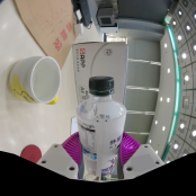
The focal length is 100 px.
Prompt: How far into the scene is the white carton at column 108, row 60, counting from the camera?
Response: 14.0 in

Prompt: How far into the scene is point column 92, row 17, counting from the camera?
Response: 95.8 in

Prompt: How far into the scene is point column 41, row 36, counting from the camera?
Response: 7.3 in

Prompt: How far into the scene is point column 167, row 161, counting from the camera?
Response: 87.7 in

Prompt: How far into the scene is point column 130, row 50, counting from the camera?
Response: 174.7 in

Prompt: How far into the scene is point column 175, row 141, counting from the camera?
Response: 88.1 in

